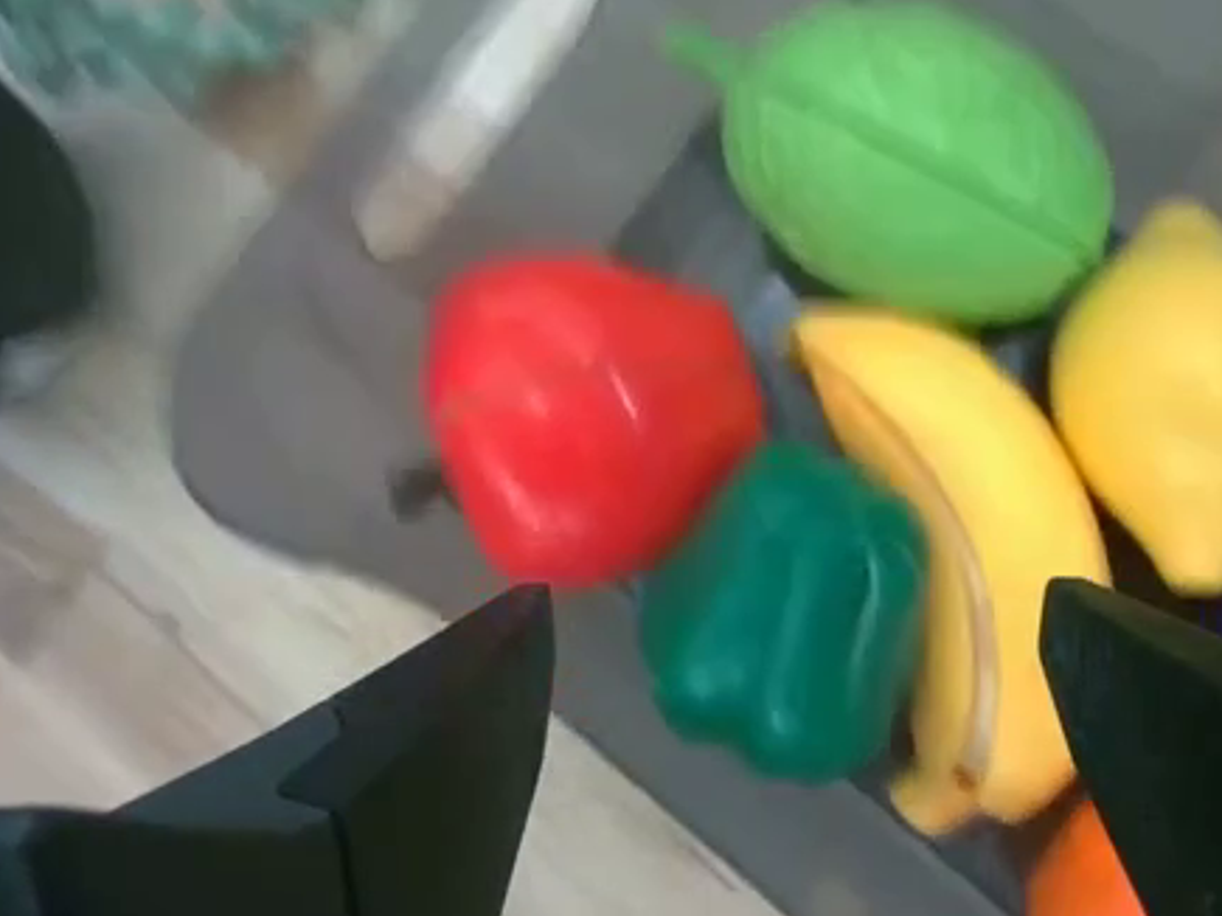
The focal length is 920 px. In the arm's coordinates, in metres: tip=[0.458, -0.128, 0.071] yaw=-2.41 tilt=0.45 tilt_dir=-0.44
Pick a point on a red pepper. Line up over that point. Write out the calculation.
Red pepper: pixel (582, 414)
Going straight down, the gripper lands at: (819, 592)
Error right in the image ≈ -0.036 m
Error up in the image ≈ 0.027 m
Image right, in the arm's axes = (cos(yaw), sin(yaw)) = (cos(-2.41), sin(-2.41)) = (-0.744, -0.668)
Image up, in the arm's axes = (-sin(yaw), cos(yaw)) = (0.668, -0.744)
Move = error right * image right + error up * image up = -0.036 * (-0.744, -0.668) + 0.027 * (0.668, -0.744) = (0.045, 0.004) m
Target = tip + move = (0.458, -0.128) + (0.045, 0.004) = (0.503, -0.124) m
Length of the move = sqrt(0.045^2 + 0.004^2) = 0.045 m
Lined up already (within 0.02 m)? 0.045 >= 0.02, so no
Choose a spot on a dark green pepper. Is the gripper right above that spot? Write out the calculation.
Dark green pepper: pixel (785, 613)
Going straight down, the gripper lands at: (819, 592)
Error right in the image ≈ -0.005 m
Error up in the image ≈ -0.004 m
Image right, in the arm's axes = (cos(yaw), sin(yaw)) = (cos(-2.41), sin(-2.41)) = (-0.744, -0.668)
Image up, in the arm's axes = (-sin(yaw), cos(yaw)) = (0.668, -0.744)
Move = error right * image right + error up * image up = -0.005 * (-0.744, -0.668) + (-0.004) * (0.668, -0.744) = (0.001, 0.006) m
Target = tip + move = (0.458, -0.128) + (0.001, 0.006) = (0.459, -0.122) m
Length of the move = sqrt(0.001^2 + 0.006^2) = 0.006 m
Lined up (within 0.02 m)? 0.006 < 0.02, so yes
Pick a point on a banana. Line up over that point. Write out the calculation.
Banana: pixel (984, 580)
Going straight down, the gripper lands at: (819, 592)
Error right in the image ≈ 0.025 m
Error up in the image ≈ 0.001 m
Image right, in the arm's axes = (cos(yaw), sin(yaw)) = (cos(-2.41), sin(-2.41)) = (-0.744, -0.668)
Image up, in the arm's axes = (-sin(yaw), cos(yaw)) = (0.668, -0.744)
Move = error right * image right + error up * image up = 0.025 * (-0.744, -0.668) + 0.001 * (0.668, -0.744) = (-0.018, -0.017) m
Target = tip + move = (0.458, -0.128) + (-0.018, -0.017) = (0.440, -0.145) m
Length of the move = sqrt((-0.018)^2 + (-0.017)^2) = 0.025 m
Lined up already (within 0.02 m)? 0.025 >= 0.02, so no
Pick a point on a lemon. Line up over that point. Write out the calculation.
Lemon: pixel (1195, 391)
Going straight down, the gripper lands at: (819, 592)
Error right in the image ≈ 0.056 m
Error up in the image ≈ 0.030 m
Image right, in the arm's axes = (cos(yaw), sin(yaw)) = (cos(-2.41), sin(-2.41)) = (-0.744, -0.668)
Image up, in the arm's axes = (-sin(yaw), cos(yaw)) = (0.668, -0.744)
Move = error right * image right + error up * image up = 0.056 * (-0.744, -0.668) + 0.030 * (0.668, -0.744) = (-0.022, -0.060) m
Target = tip + move = (0.458, -0.128) + (-0.022, -0.060) = (0.436, -0.188) m
Length of the move = sqrt((-0.022)^2 + (-0.060)^2) = 0.064 m
Lined up already (within 0.02 m)? 0.064 >= 0.02, so no
